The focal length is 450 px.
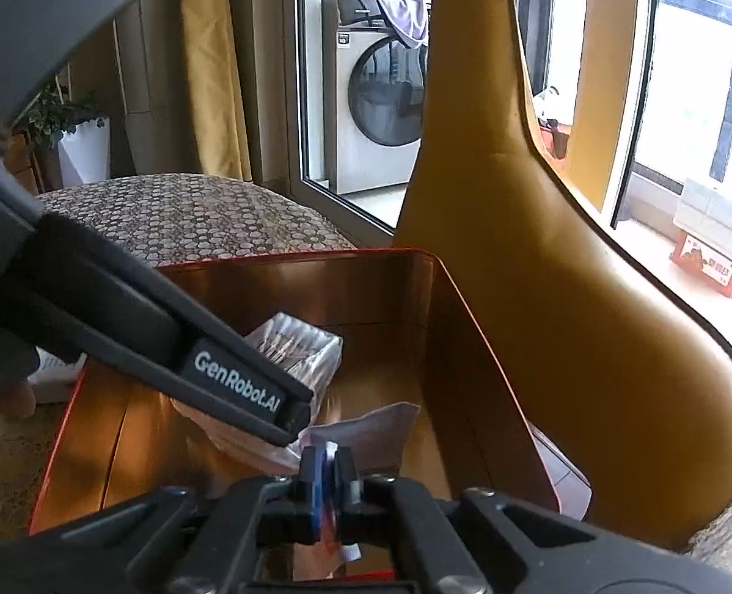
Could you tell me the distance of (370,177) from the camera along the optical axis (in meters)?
1.848

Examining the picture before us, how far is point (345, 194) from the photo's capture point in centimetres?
183.6

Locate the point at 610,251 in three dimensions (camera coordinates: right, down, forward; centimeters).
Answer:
(29.5, -6.2, 49.1)

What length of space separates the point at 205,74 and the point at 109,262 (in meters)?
1.542

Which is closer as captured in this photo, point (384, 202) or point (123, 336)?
point (123, 336)

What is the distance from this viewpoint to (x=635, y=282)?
0.454 meters

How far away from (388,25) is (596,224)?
138.1 centimetres

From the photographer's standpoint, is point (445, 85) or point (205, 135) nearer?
point (445, 85)

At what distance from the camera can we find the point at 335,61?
58.67 inches

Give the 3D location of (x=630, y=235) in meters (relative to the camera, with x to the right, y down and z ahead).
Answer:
(1.216, -0.315, 1.828)

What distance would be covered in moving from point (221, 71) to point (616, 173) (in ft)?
4.148

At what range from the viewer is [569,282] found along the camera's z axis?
47.9 centimetres

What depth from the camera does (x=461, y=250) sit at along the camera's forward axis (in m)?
0.614

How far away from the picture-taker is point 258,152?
1561mm

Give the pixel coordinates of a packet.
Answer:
[374, 429]

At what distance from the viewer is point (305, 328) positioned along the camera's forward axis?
0.772 ft

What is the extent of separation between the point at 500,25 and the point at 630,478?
56.9 centimetres

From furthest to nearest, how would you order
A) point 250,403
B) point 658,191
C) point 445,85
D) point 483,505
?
point 658,191 > point 445,85 > point 250,403 > point 483,505
